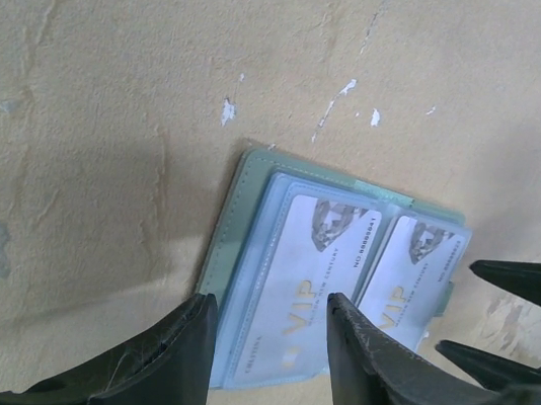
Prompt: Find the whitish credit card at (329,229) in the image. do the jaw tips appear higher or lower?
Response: lower

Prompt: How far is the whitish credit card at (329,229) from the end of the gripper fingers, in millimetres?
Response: roughly 50 mm

